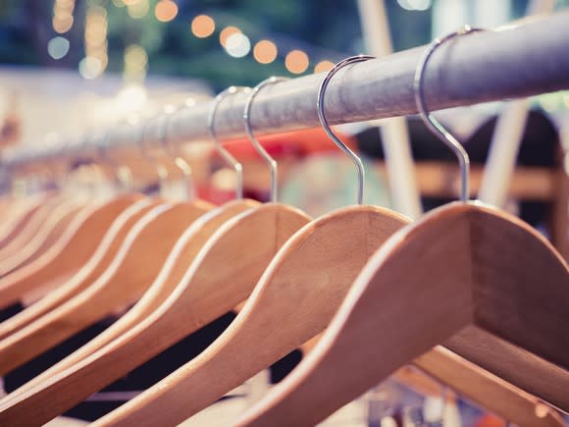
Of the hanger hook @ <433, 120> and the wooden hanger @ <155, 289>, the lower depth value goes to the hanger hook.
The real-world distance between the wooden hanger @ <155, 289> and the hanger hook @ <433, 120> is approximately 8.0 inches.
